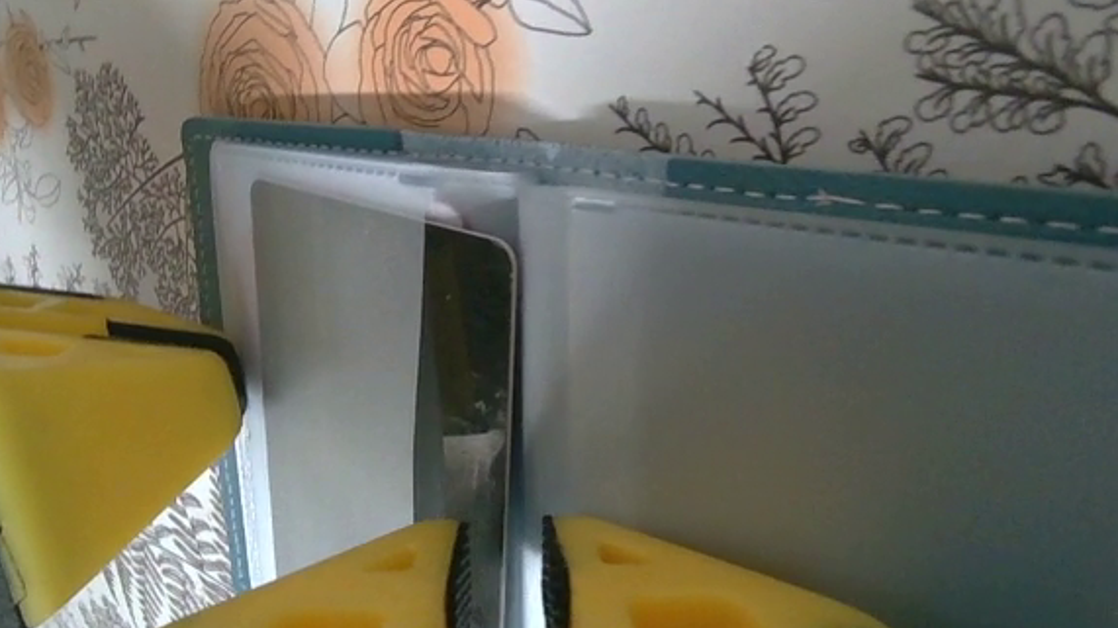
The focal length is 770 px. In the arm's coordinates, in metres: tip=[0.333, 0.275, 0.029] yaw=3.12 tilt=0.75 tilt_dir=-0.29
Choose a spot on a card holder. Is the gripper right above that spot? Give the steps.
Card holder: pixel (923, 198)
Where the gripper would land: (536, 531)
Error right in the image: about 0.039 m
Error up in the image: about 0.046 m
Image right, in the arm's axes = (cos(yaw), sin(yaw)) = (cos(3.12), sin(3.12)) = (-1.000, 0.022)
Image up, in the arm's axes = (-sin(yaw), cos(yaw)) = (-0.022, -1.000)
Move = error right * image right + error up * image up = 0.039 * (-1.000, 0.022) + 0.046 * (-0.022, -1.000) = (-0.040, -0.045) m
New position = tip + move = (0.333, 0.275) + (-0.040, -0.045) = (0.293, 0.230) m
Length of the move = sqrt((-0.040)^2 + (-0.045)^2) = 0.060 m
Lined up (within 0.02 m)? 0.060 >= 0.02, so no
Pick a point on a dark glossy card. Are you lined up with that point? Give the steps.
Dark glossy card: pixel (468, 382)
Where the gripper would land: (536, 531)
Error right in the image: about -0.010 m
Error up in the image: about 0.018 m
Image right, in the arm's axes = (cos(yaw), sin(yaw)) = (cos(3.12), sin(3.12)) = (-1.000, 0.022)
Image up, in the arm's axes = (-sin(yaw), cos(yaw)) = (-0.022, -1.000)
Move = error right * image right + error up * image up = -0.010 * (-1.000, 0.022) + 0.018 * (-0.022, -1.000) = (0.010, -0.018) m
New position = tip + move = (0.333, 0.275) + (0.010, -0.018) = (0.343, 0.257) m
Length of the move = sqrt(0.010^2 + (-0.018)^2) = 0.021 m
Lined up (within 0.02 m)? 0.021 >= 0.02, so no
